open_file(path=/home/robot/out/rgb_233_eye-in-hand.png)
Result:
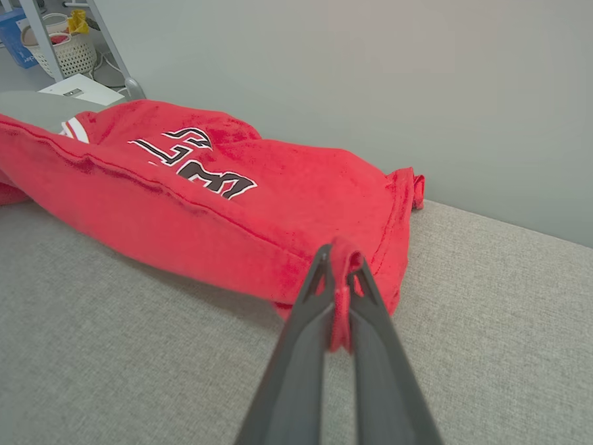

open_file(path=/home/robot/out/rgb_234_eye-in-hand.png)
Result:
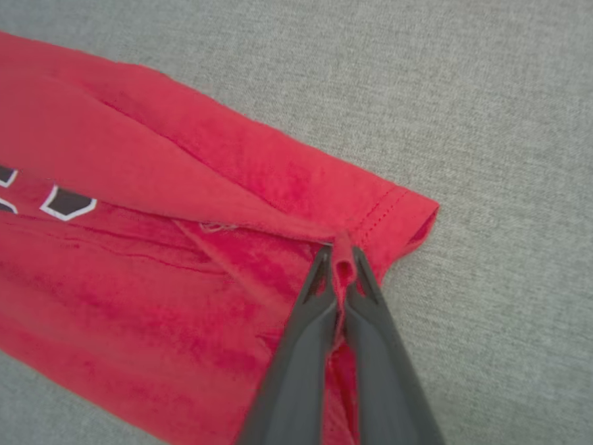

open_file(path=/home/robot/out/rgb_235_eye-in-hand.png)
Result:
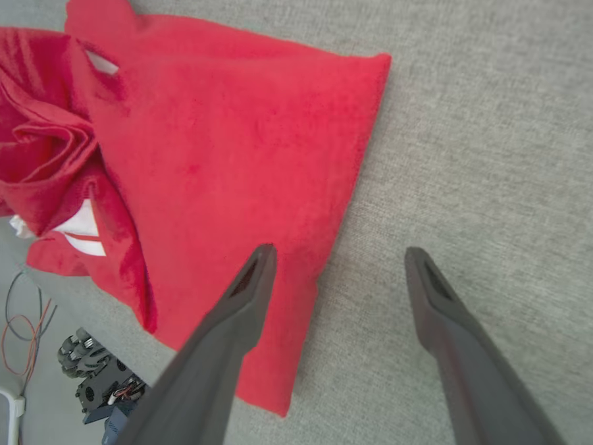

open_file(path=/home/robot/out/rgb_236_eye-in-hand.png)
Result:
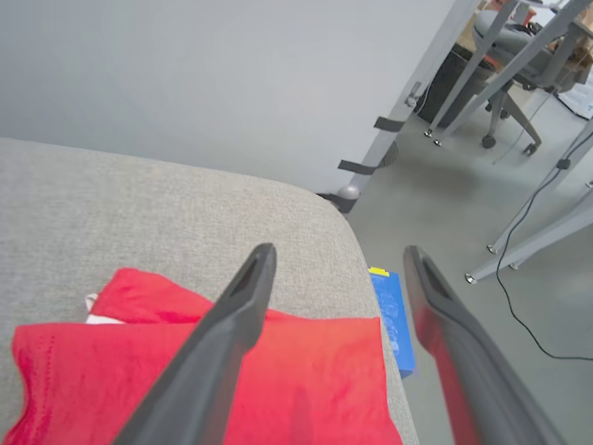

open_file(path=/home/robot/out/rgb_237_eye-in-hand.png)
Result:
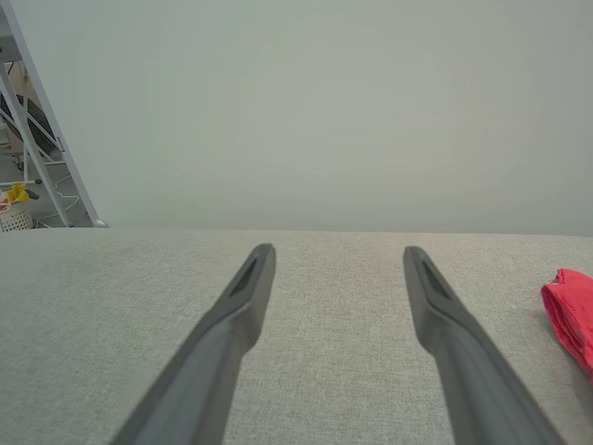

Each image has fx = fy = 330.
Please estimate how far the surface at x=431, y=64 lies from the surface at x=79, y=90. roughly 27.6 inches
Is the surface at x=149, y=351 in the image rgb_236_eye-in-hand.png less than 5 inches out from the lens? no
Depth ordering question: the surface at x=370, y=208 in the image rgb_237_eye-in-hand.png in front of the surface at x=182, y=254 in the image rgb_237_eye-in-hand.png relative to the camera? no
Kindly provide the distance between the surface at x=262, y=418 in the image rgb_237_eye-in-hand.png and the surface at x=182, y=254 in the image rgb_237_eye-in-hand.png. roughly 10.2 inches
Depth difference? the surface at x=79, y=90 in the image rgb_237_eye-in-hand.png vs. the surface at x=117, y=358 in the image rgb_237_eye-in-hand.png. roughly 17.0 inches
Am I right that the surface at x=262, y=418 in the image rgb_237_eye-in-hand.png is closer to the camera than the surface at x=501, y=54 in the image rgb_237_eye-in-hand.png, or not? yes
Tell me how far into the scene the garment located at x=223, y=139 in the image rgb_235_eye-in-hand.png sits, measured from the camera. roughly 5.8 inches
